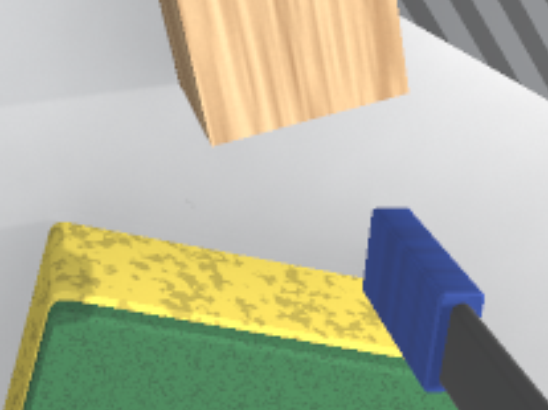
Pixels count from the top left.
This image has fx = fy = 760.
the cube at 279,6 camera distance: 132 millimetres
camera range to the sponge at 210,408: 166 millimetres
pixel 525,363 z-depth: 238 millimetres
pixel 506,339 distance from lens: 232 millimetres
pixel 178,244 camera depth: 189 millimetres
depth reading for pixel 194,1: 127 millimetres
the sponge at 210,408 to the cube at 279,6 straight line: 85 millimetres
